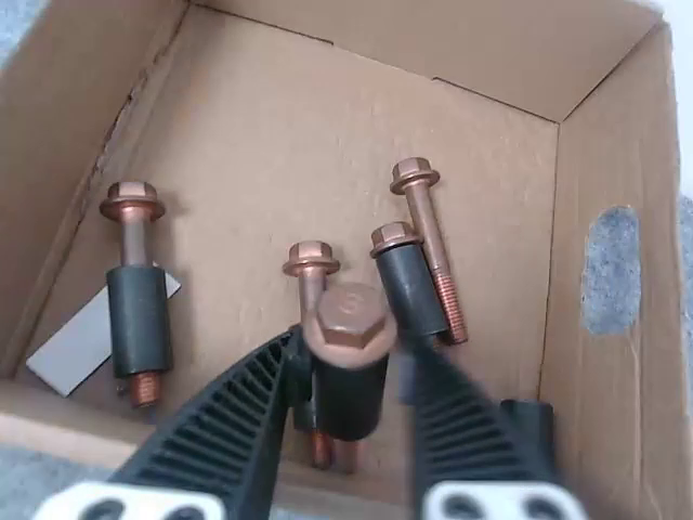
Prompt: is the point at x=92, y=273 nearer to camera compared to the point at x=305, y=386
Response: no

Prompt: Is it the case that the point at x=42, y=42 is closer to the camera than the point at x=557, y=251?
Response: yes

Prompt: How far off is the point at x=169, y=115 from whoever took this picture?
Response: around 7.7 in

Prompt: At what distance from the camera does the point at x=416, y=462 appear?
Response: around 3.4 in

Prompt: I'd like the distance from the camera to the point at x=120, y=43.
Response: around 6.7 in

